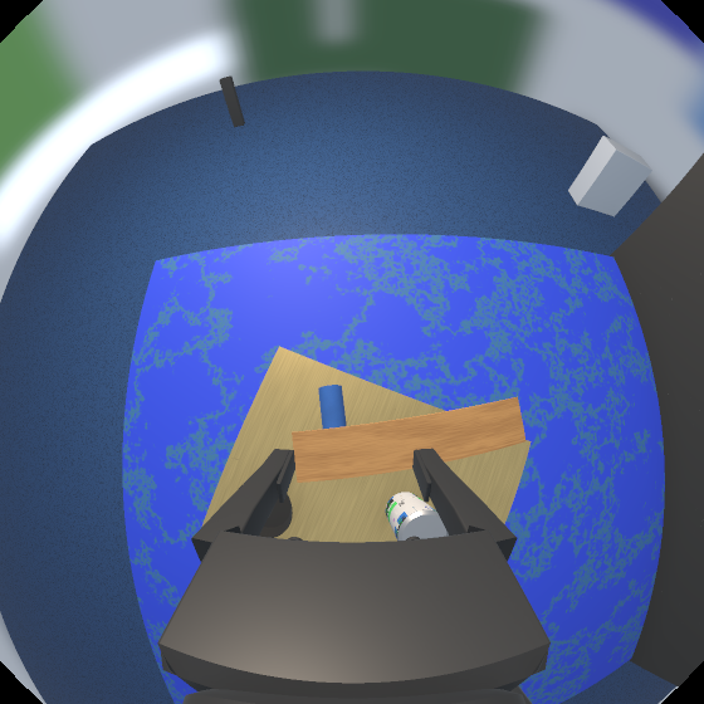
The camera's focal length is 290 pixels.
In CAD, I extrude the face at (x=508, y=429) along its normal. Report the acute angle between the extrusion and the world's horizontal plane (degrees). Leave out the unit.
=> 90
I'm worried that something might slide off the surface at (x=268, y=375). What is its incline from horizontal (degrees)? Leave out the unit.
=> 1
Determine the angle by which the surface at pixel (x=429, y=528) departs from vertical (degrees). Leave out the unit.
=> 90
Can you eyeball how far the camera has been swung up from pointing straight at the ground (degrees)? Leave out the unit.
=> 19
